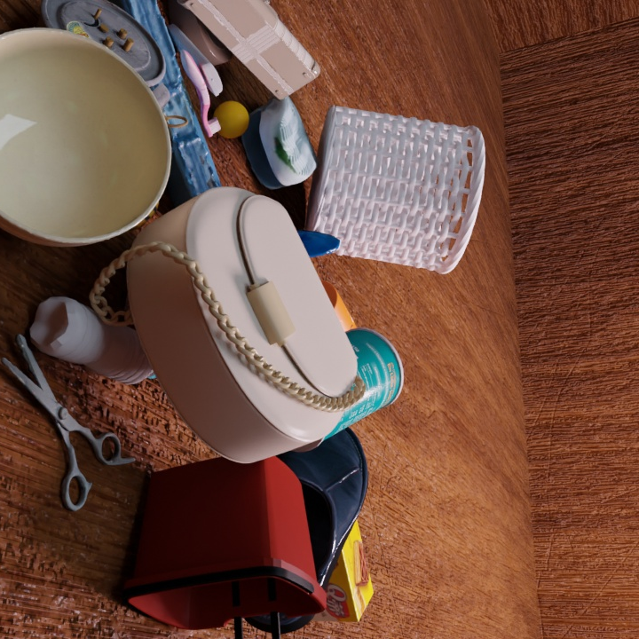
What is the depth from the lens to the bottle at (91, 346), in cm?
63.8
